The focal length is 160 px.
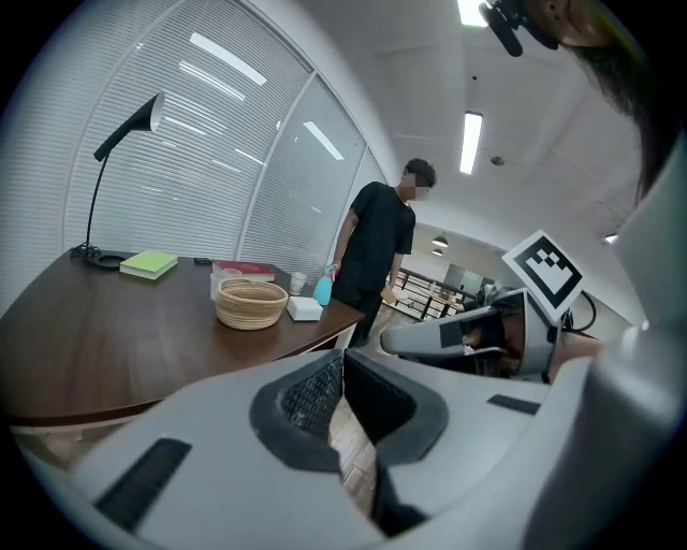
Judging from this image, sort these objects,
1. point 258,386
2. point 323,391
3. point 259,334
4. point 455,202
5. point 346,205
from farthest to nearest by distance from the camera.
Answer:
point 455,202
point 346,205
point 259,334
point 323,391
point 258,386

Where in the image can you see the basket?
[250, 303]

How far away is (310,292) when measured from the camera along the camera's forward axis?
2.702ft

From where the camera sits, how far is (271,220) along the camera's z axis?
1136 mm

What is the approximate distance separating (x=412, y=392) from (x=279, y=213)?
133.4 centimetres

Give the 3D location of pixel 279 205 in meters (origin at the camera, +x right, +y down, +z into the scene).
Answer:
(-0.488, -0.509, 1.146)

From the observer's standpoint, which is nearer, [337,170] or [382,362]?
[382,362]

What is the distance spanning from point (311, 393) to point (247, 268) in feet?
2.559

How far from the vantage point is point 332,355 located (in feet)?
0.315

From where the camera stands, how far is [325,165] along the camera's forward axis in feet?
4.481

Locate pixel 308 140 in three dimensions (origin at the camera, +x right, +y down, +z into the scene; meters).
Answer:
(-0.285, -1.085, 1.101)

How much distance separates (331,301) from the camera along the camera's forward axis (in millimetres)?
801

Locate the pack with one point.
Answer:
[305,307]

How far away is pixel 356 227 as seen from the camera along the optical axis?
1.043m

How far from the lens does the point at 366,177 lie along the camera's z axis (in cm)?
199.3

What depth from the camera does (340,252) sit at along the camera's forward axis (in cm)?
106.7

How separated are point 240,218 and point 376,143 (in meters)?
2.066

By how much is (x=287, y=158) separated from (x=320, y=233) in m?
0.795

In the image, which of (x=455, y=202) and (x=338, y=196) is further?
(x=455, y=202)
